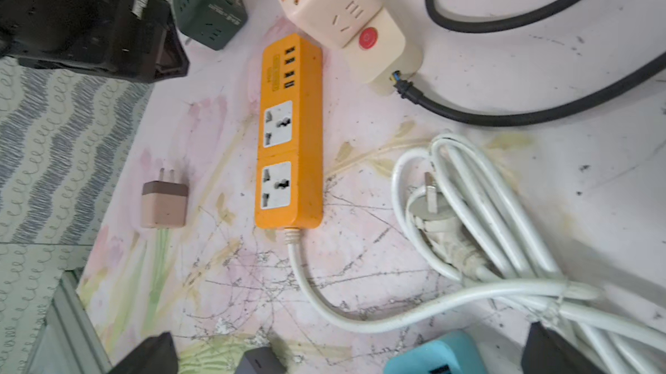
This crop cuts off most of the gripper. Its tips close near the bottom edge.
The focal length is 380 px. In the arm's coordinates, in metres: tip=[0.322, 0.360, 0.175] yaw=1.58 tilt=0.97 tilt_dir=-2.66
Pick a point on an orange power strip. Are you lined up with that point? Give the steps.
Orange power strip: at (289, 206)
Going straight down, the gripper lands at: (498, 320)
Gap right in the image ≈ -0.140 m
Gap up in the image ≈ 0.072 m
Image right, in the arm's axes = (cos(yaw), sin(yaw)) = (cos(1.58), sin(1.58)) = (-0.009, 1.000)
Image up, in the arm's axes = (-sin(yaw), cos(yaw)) = (-1.000, -0.009)
Move = gap right * image right + gap up * image up = -0.140 * (-0.009, 1.000) + 0.072 * (-1.000, -0.009) = (-0.071, -0.141) m
New position = tip + move = (0.322, 0.360) + (-0.071, -0.141) = (0.251, 0.219) m
Length of the move = sqrt((-0.071)^2 + (-0.141)^2) = 0.158 m
Lined up (within 0.02 m)? 0.158 >= 0.02, so no
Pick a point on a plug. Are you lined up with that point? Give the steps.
Plug: at (162, 192)
Going straight down, the gripper lands at: (498, 320)
Gap right in the image ≈ -0.324 m
Gap up in the image ≈ 0.105 m
Image right, in the arm's axes = (cos(yaw), sin(yaw)) = (cos(1.58), sin(1.58)) = (-0.009, 1.000)
Image up, in the arm's axes = (-sin(yaw), cos(yaw)) = (-1.000, -0.009)
Move = gap right * image right + gap up * image up = -0.324 * (-0.009, 1.000) + 0.105 * (-1.000, -0.009) = (-0.102, -0.325) m
New position = tip + move = (0.322, 0.360) + (-0.102, -0.325) = (0.220, 0.035) m
Length of the move = sqrt((-0.102)^2 + (-0.325)^2) = 0.341 m
Lined up (within 0.02 m)? 0.341 >= 0.02, so no
